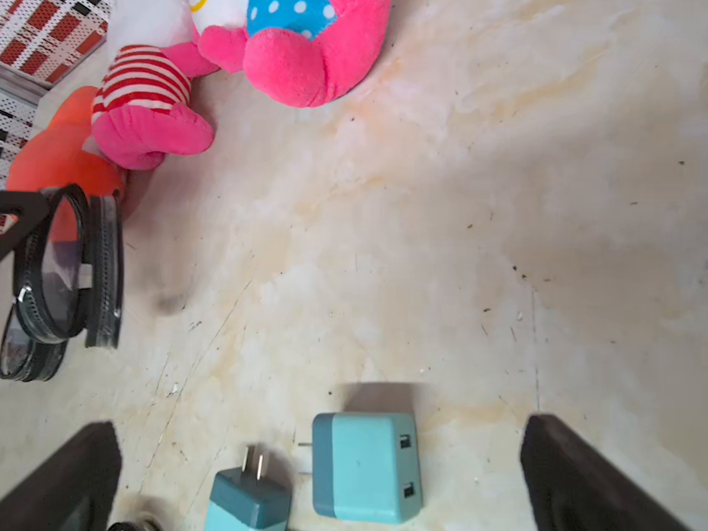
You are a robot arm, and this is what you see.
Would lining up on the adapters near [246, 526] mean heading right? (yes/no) No.
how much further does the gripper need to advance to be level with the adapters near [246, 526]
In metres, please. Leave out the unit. 0.068
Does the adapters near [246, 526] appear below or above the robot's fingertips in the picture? Below.
